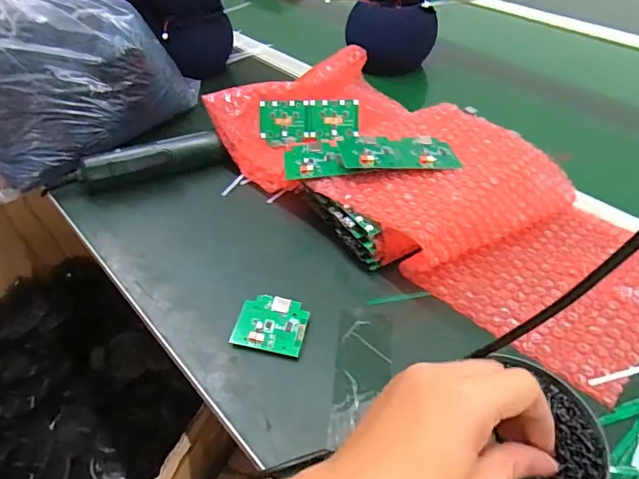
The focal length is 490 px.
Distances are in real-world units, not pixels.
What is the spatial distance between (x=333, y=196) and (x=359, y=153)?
0.05m

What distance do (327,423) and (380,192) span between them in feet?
0.69

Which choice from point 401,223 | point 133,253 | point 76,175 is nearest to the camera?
point 401,223

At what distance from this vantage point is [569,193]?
1.641 ft

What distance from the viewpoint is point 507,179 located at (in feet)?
1.54

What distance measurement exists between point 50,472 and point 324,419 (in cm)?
67.3

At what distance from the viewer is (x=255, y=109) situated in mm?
567

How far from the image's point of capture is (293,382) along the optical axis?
39.3 cm

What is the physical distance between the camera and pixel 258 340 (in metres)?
0.41

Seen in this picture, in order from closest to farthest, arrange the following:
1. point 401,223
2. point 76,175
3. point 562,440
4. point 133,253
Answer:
point 562,440 → point 401,223 → point 133,253 → point 76,175

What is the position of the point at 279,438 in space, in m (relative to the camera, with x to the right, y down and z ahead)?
(-0.030, 0.146, 0.359)

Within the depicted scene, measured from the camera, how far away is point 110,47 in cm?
52.6

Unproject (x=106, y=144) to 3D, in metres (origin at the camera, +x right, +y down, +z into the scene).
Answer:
(-0.275, -0.123, 0.602)

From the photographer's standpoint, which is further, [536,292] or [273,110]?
[273,110]

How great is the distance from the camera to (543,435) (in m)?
0.29

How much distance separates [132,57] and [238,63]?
11.67 inches

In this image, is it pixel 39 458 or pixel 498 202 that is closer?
pixel 498 202

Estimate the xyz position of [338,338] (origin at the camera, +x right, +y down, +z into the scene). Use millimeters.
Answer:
(15, 84, 419)

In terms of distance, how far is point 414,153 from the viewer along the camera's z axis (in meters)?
0.49

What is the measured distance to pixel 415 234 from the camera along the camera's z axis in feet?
1.36

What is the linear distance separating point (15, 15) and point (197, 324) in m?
0.42

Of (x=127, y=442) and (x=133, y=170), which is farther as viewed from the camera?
(x=127, y=442)

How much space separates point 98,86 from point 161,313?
0.977ft
